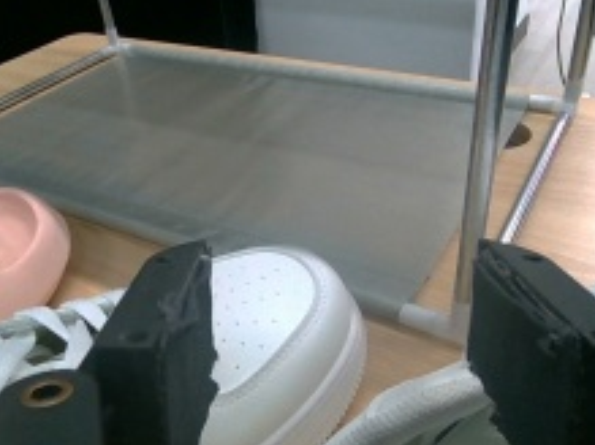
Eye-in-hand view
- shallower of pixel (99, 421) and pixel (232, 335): pixel (99, 421)
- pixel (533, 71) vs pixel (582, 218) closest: pixel (582, 218)
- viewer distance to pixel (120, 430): 7.2 centimetres
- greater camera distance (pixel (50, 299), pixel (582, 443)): pixel (50, 299)
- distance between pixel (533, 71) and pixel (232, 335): 211.2 centimetres
